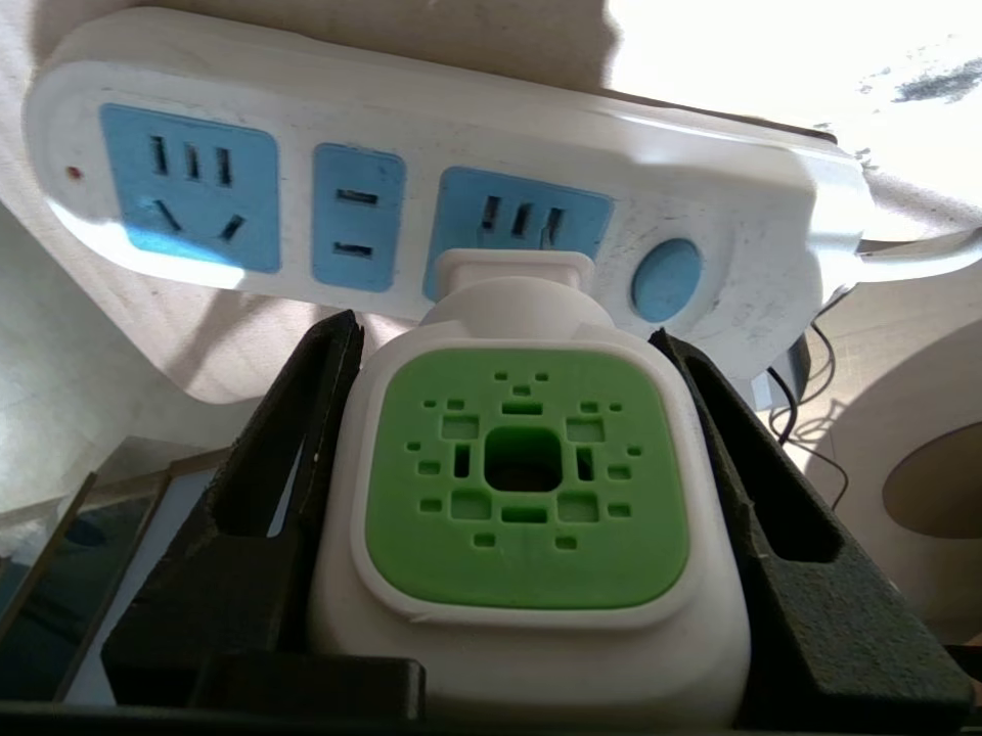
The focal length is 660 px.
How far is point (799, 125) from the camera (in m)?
0.152
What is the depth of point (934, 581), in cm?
151.4
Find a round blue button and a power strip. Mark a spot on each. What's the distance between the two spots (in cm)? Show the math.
Round blue button: pixel (667, 279), depth ≈ 15.1 cm
Power strip: pixel (423, 93), depth ≈ 13.7 cm
Offset across the image ≈ 6.6 cm
Depth offset = 15.1 − 13.7 = 1.4 cm
Straight-line distance = √(offset across the image² + depth offset²) = √(6.6² + 1.4²) = 6.7 cm
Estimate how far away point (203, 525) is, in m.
0.081
